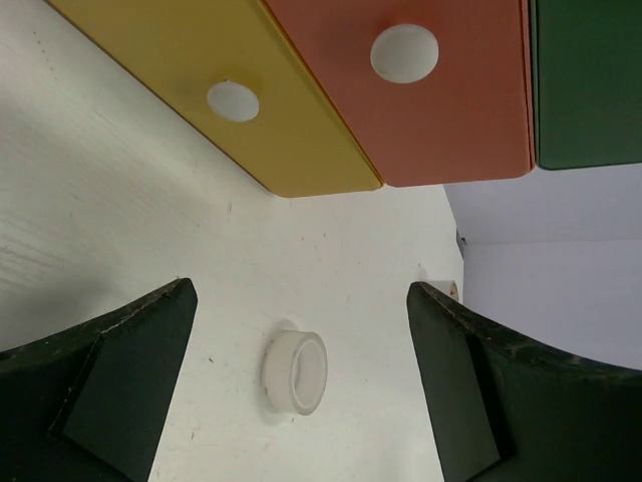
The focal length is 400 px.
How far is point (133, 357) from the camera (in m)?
0.101
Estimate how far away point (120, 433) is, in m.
0.095
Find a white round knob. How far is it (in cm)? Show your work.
Position in the image: (404, 54)
Edges: (370, 53), (437, 53)
Size in pixels = 437 - 370 = 67 px
Physical size ≈ 2.1 cm
Depth = focal length × physical size / size in pixels = 400 × 2.1 / 67 = 12.5 cm
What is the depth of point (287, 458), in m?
0.257
